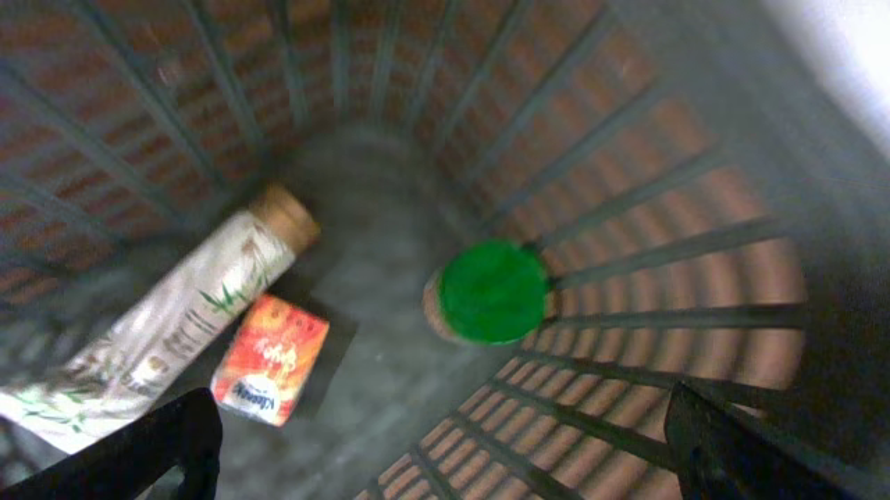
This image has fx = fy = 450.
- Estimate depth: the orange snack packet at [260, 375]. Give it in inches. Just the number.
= 11.8
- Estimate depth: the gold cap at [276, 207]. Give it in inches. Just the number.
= 12.1
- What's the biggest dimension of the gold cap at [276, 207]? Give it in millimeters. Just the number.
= 47
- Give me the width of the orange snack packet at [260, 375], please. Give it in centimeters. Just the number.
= 5.3
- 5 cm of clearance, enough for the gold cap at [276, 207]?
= Yes
